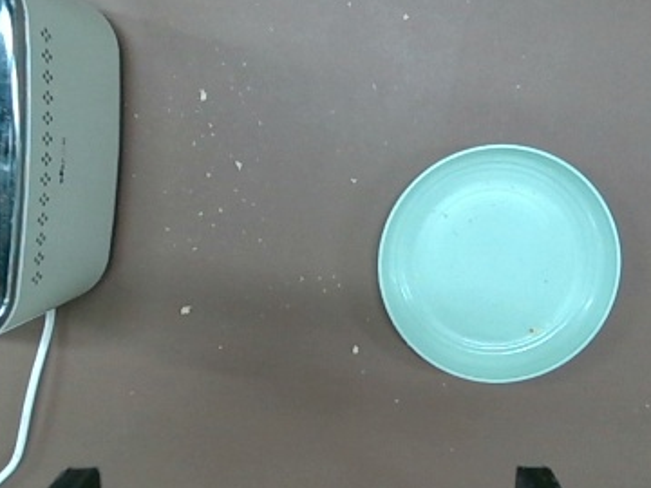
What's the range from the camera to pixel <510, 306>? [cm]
58.9 cm
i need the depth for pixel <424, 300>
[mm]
592 mm
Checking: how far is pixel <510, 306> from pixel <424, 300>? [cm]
7.4 cm
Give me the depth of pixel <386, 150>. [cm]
58.6 cm
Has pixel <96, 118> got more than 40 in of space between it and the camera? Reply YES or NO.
NO
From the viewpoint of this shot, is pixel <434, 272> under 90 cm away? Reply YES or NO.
YES
